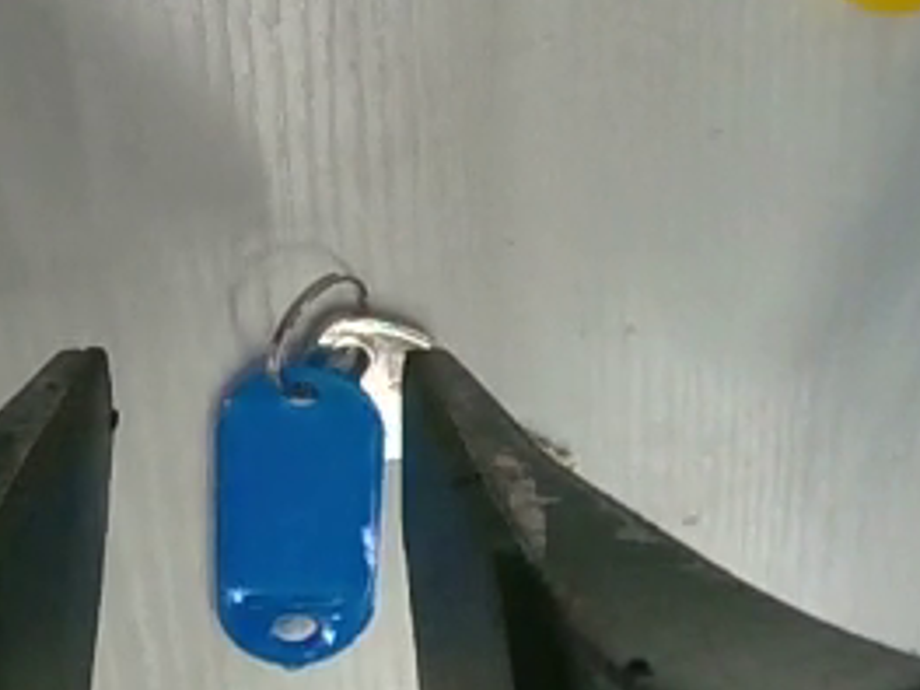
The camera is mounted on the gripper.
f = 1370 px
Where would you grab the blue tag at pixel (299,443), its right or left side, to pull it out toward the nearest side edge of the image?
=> left
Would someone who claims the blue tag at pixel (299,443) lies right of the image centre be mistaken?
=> yes
